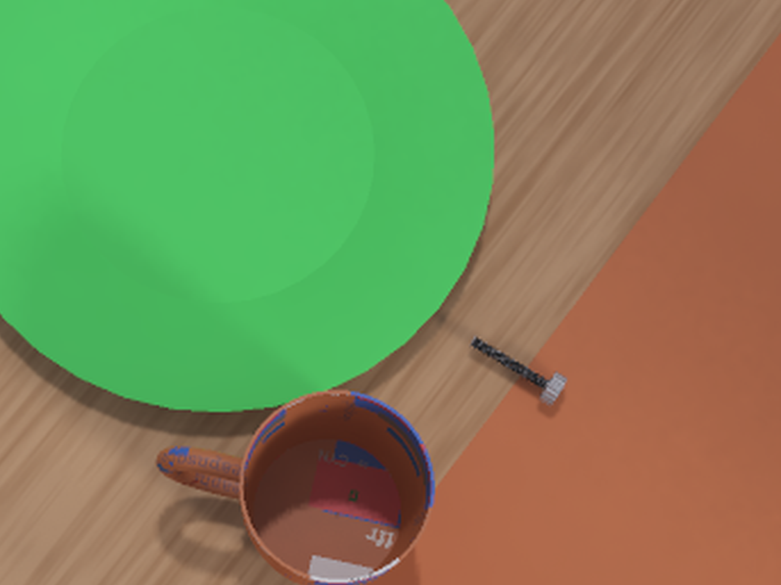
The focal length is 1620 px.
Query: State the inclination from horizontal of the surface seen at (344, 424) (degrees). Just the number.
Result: 84
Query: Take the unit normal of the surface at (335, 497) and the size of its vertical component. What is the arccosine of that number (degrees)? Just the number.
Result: 0
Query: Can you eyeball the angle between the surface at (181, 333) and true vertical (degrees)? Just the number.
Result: 74
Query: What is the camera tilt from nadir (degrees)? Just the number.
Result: 17
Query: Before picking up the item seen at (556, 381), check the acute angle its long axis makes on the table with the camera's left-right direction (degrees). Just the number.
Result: 31
